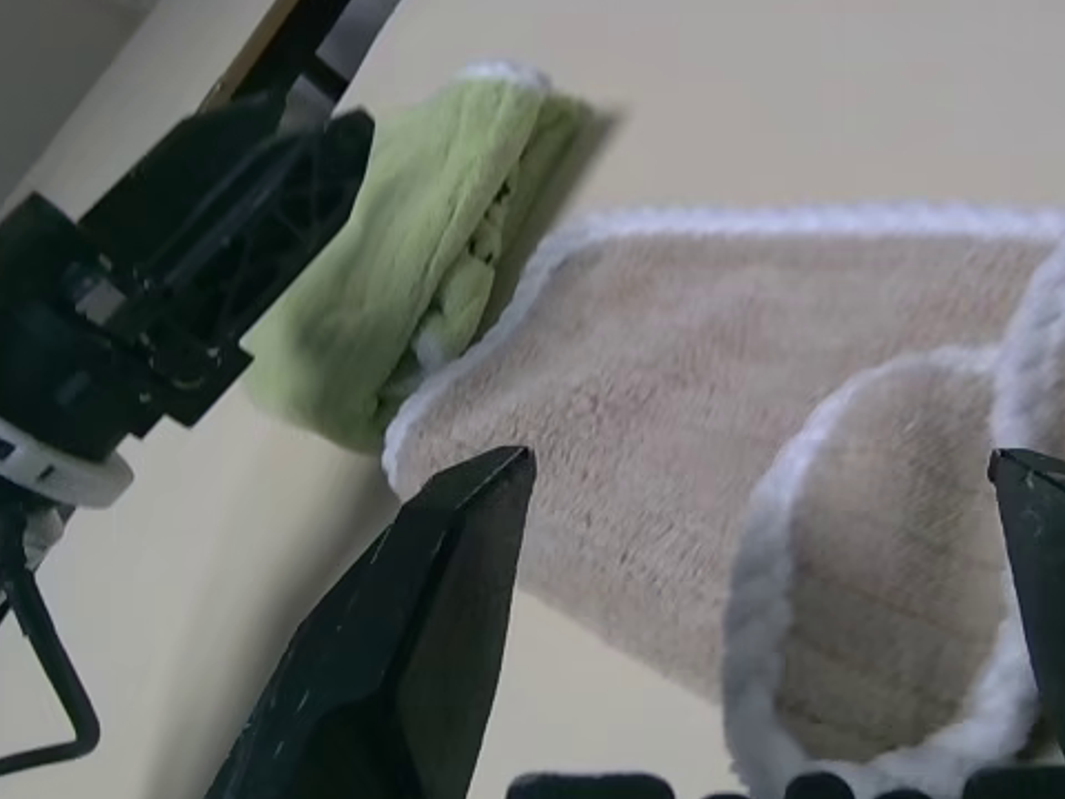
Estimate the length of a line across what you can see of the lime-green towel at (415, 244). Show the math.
True size ≈ 14.8 cm
Endpoints: (304, 427), (523, 70)
Apparent size = √((523 - 304)² + (427 - 70)²) = 419 px
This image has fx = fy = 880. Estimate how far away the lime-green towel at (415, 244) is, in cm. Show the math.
Depth = focal length × true size / apparent size = 880 × 14.8 / 419 = 31.1 cm
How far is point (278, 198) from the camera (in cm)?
21.4
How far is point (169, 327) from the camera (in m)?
0.210
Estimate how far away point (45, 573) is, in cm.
47.8
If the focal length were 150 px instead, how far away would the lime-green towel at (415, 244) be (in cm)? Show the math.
Depth = focal length × true size / apparent size = 150 × 14.8 / 419 = 5.3 cm
